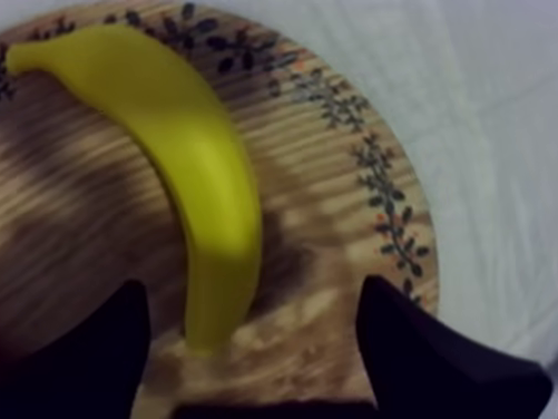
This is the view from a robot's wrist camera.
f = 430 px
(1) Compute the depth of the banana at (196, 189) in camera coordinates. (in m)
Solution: ~0.154 metres.
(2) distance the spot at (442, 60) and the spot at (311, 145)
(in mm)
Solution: ~99 millimetres.
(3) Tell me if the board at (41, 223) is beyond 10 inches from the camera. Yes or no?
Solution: No.
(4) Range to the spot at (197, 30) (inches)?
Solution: ~6.8 inches.
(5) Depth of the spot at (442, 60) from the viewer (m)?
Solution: ~0.222 metres.
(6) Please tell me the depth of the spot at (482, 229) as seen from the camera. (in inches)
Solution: ~9.7 inches.
